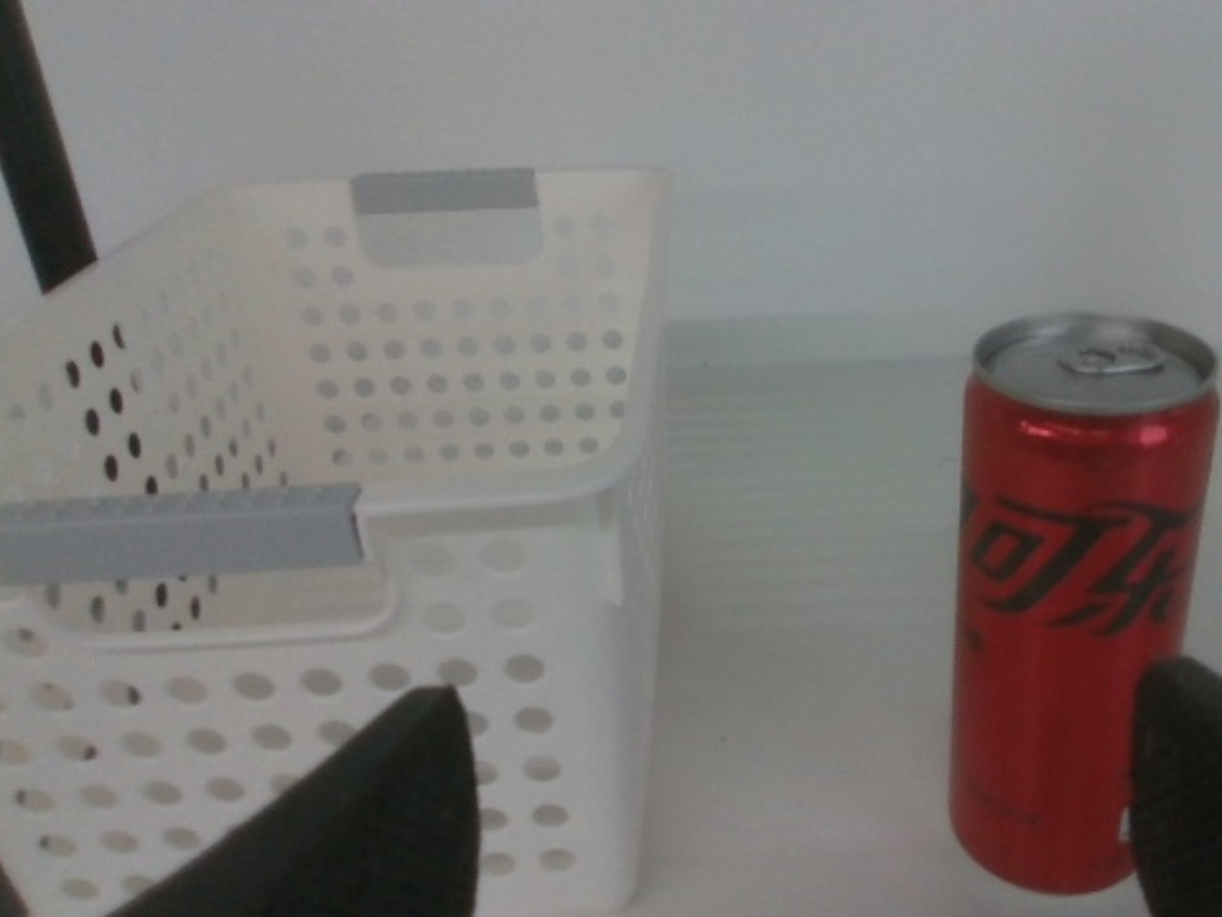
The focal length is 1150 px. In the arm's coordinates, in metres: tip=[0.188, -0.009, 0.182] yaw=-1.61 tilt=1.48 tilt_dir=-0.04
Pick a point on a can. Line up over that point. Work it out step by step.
Can: pixel (1080, 604)
Spot straight below the gripper: below the image
Error right in the image: about 0.063 m
Error up in the image: about 0.120 m
Image right, in the arm's axes = (cos(yaw), sin(yaw)) = (cos(-1.61), sin(-1.61)) = (-0.039, -0.999)
Image up, in the arm's axes = (-sin(yaw), cos(yaw)) = (0.999, -0.039)
Move = error right * image right + error up * image up = 0.063 * (-0.039, -0.999) + 0.120 * (0.999, -0.039) = (0.117, -0.068) m
Goal = tip + move = (0.188, -0.009) + (0.117, -0.068) = (0.305, -0.077) m
Distance to move = sqrt(0.117^2 + (-0.068)^2) = 0.135 m
Already lined up (within 0.02 m)? 0.135 >= 0.02, so no
